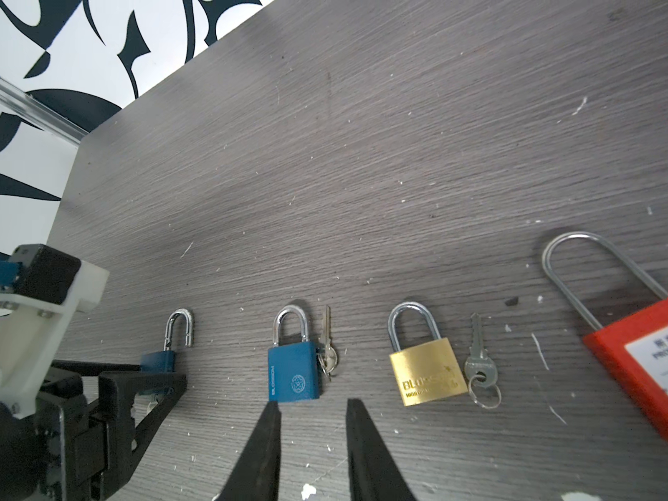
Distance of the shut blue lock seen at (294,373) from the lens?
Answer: 18.8 centimeters from the camera.
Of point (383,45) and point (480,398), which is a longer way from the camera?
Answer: point (383,45)
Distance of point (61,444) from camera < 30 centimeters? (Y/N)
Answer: Y.
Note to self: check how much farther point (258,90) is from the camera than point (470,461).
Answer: I'd say 19.5 centimeters.
